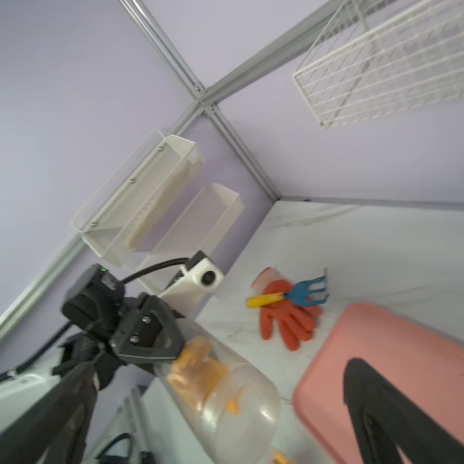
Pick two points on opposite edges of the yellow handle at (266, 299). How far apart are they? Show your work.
True size ≈ 9.4 cm
Endpoints: (246, 303), (283, 296)
Apparent size = √((283 - 246)² + (303 - 296)²) = 38 px
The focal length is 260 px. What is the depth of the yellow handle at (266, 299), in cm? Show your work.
Distance = focal length × true size / apparent size = 260 × 9.4 / 38 = 64.3 cm
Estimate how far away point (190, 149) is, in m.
0.609
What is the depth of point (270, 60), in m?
0.497
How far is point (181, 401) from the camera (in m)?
0.212
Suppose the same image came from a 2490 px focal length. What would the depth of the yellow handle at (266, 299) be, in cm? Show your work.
Distance = focal length × true size / apparent size = 2490 × 9.4 / 38 = 615.9 cm
